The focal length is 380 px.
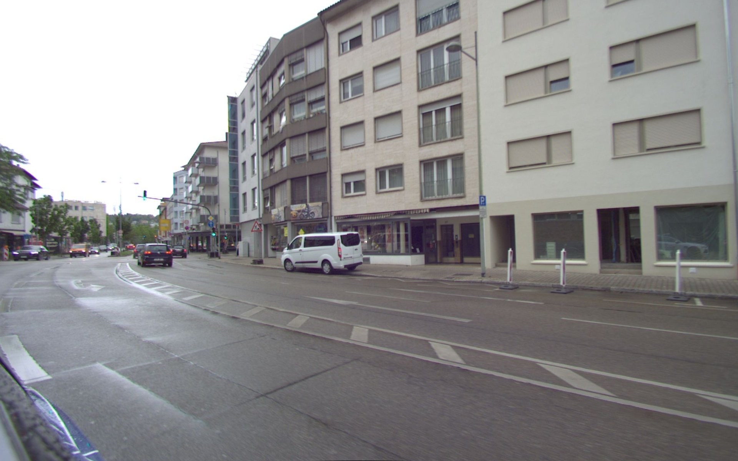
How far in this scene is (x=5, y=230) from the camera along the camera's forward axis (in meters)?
52.3

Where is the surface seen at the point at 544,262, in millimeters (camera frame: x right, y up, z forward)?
(7759, -1403, 16408)

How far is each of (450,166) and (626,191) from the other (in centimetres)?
760

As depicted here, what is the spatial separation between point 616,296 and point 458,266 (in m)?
11.0

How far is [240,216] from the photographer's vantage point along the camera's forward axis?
39.4 metres

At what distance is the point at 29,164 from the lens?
134 ft

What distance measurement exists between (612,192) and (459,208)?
6422 mm

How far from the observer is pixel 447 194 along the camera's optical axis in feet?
64.2

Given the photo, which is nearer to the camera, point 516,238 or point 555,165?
point 555,165

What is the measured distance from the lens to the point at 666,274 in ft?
45.5

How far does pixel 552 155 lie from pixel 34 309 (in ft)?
58.6

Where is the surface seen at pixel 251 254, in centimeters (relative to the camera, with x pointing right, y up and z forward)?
(-1056, -229, 3626)

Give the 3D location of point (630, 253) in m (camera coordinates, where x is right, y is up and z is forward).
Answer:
(11.18, -1.00, 16.07)

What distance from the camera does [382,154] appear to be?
21954mm

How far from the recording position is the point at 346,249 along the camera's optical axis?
1843 centimetres

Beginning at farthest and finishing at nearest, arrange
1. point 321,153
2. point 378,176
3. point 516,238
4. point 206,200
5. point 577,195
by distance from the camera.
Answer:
1. point 206,200
2. point 321,153
3. point 378,176
4. point 516,238
5. point 577,195

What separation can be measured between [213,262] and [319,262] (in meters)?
18.6

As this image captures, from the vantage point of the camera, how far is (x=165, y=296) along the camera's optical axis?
34.1 ft

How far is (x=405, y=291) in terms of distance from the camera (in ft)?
39.1

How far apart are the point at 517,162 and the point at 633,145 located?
4274 millimetres

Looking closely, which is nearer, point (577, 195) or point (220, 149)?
point (577, 195)

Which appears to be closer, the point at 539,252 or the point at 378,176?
the point at 539,252

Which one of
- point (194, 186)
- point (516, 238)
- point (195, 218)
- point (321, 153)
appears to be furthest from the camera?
point (195, 218)
